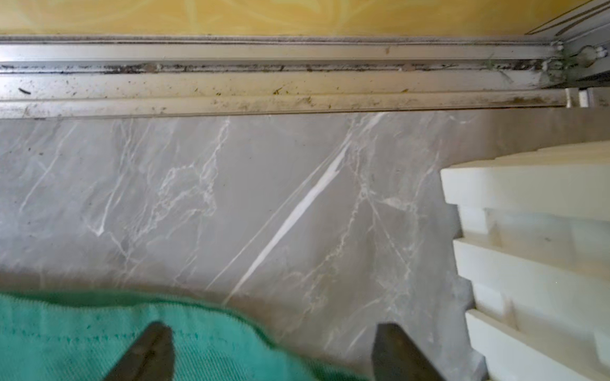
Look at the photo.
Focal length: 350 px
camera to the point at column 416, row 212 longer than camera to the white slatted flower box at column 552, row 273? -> Yes
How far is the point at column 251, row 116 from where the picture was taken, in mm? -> 181 mm
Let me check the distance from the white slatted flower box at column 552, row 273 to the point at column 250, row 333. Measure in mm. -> 128 mm
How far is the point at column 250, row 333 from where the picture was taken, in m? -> 0.171 m
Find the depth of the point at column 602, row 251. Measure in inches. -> 5.6 in
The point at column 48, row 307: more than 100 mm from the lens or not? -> Yes
